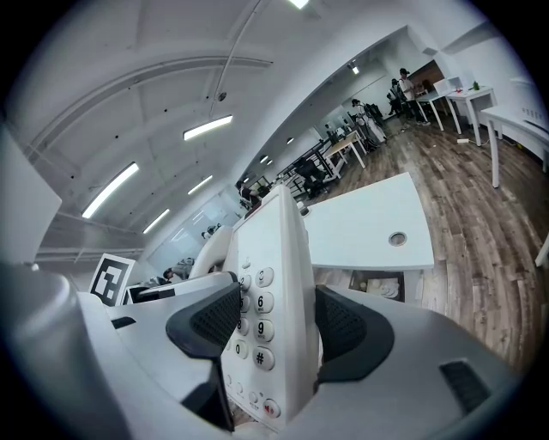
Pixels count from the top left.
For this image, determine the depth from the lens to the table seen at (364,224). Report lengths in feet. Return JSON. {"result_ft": 1.7}
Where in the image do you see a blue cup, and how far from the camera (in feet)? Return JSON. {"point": null, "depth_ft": null}
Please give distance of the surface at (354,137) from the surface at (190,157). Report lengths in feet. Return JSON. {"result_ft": 17.1}
